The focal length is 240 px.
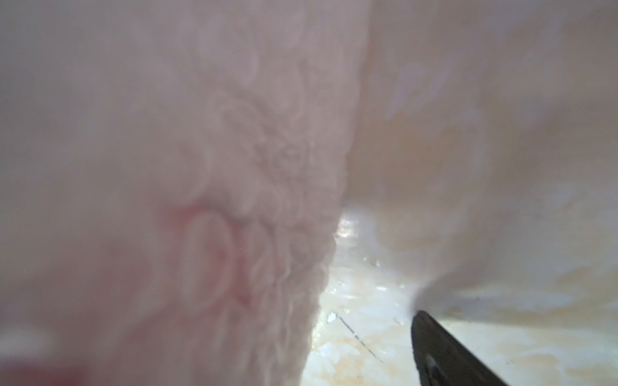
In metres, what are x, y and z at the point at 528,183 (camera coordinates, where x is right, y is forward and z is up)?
(0.064, 0.071, 0.003)

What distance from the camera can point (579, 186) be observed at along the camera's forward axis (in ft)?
0.226

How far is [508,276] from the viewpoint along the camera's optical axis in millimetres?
83

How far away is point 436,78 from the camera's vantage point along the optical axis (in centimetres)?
6.7

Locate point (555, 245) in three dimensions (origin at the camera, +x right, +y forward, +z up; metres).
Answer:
(0.076, 0.076, -0.015)

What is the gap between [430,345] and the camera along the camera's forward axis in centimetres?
8.3

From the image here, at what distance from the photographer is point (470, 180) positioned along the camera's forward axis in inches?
2.95

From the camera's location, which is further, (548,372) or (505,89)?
(548,372)

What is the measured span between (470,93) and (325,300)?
90mm

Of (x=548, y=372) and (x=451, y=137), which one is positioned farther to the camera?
(x=548, y=372)

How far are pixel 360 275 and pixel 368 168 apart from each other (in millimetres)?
43

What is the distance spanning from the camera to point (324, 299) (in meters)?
0.107

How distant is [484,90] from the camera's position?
66mm

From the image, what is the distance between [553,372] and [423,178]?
90 mm

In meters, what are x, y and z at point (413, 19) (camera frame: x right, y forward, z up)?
(0.027, 0.063, 0.042)

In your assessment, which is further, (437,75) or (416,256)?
(416,256)

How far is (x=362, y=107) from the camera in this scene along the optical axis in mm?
74

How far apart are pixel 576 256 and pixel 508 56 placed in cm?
6.1

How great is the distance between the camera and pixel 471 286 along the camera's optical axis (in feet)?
0.290
